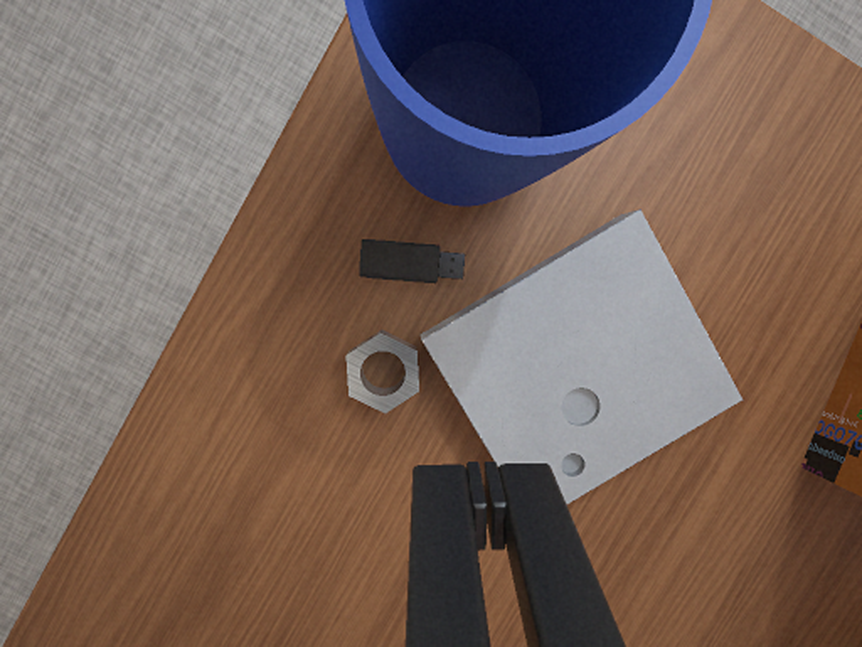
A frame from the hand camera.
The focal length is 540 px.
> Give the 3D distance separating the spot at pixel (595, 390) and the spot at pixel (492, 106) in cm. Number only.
13.8
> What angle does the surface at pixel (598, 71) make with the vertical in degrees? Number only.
2
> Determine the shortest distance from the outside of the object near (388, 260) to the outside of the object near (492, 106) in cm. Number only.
2.0
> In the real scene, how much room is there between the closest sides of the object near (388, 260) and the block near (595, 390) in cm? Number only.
1.3
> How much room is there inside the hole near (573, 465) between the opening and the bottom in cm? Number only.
0.5
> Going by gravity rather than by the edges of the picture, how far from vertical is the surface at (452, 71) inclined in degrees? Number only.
90
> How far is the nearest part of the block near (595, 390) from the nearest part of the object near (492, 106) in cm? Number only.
3.5
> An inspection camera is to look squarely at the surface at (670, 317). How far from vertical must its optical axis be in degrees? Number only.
0
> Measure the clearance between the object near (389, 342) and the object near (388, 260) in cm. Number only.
2.4
